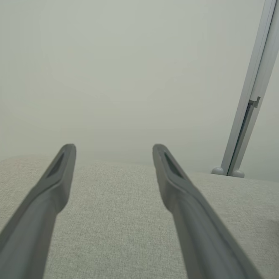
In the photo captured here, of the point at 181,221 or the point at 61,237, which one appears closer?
the point at 181,221

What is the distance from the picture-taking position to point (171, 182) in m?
0.081

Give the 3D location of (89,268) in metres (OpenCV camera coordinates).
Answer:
(-0.057, 0.146, 0.226)

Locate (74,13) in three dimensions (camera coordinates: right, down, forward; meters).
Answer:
(-0.208, -0.406, 0.620)

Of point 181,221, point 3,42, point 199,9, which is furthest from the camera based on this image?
point 3,42

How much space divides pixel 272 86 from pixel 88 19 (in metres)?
0.614

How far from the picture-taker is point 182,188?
79mm

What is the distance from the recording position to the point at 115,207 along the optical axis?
0.322 metres

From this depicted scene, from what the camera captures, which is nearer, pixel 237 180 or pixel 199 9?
pixel 237 180

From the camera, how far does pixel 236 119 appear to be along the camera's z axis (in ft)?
2.319

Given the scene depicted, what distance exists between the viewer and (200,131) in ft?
2.393

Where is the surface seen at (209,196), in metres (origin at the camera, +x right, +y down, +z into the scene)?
(0.124, 0.102, 0.377)

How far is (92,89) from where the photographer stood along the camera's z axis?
706mm

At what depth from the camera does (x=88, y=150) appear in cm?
79.8

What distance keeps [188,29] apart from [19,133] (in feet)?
2.421

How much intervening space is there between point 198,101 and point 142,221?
503mm

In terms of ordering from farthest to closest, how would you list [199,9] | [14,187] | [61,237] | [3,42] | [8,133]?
1. [8,133]
2. [3,42]
3. [199,9]
4. [14,187]
5. [61,237]

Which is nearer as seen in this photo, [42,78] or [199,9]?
[199,9]

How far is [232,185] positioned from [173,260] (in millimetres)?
239

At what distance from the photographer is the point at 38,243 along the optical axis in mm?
57

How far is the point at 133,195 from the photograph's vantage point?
0.357m

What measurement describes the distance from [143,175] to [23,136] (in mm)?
627

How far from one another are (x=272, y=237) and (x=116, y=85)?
0.578 metres
